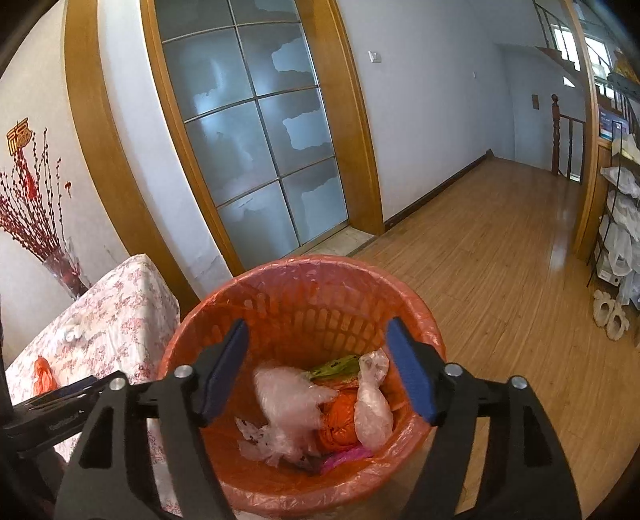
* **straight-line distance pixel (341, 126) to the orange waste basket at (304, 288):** 1.37m
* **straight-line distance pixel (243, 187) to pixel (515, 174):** 3.09m
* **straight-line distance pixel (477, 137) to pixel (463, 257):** 2.09m
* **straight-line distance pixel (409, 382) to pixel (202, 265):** 1.09m
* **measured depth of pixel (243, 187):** 1.30m
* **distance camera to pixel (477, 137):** 2.28m
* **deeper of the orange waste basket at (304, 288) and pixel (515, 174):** Pixel (515, 174)
